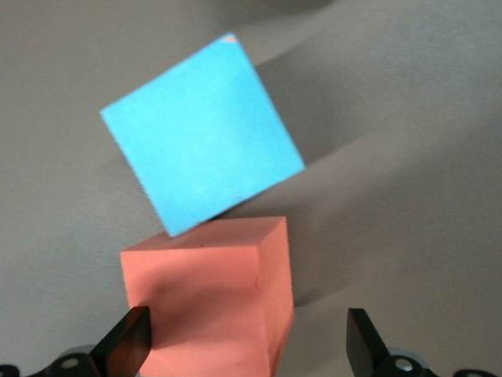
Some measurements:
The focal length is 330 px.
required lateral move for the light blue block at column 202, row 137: Left.
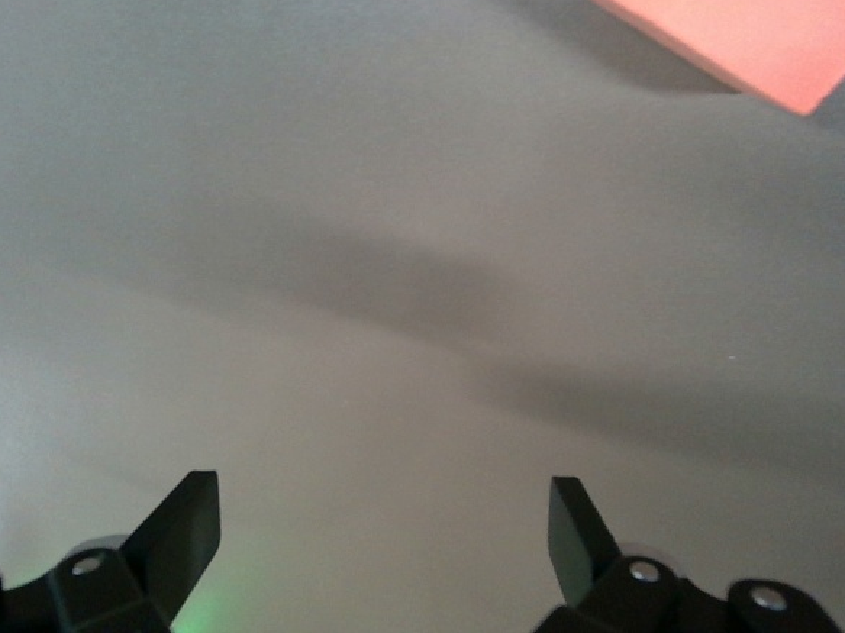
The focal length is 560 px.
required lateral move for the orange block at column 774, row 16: Right.
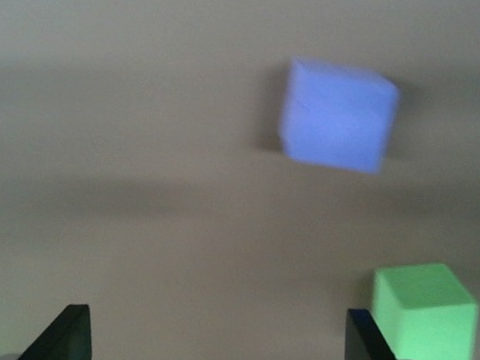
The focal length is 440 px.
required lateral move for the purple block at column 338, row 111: Right.
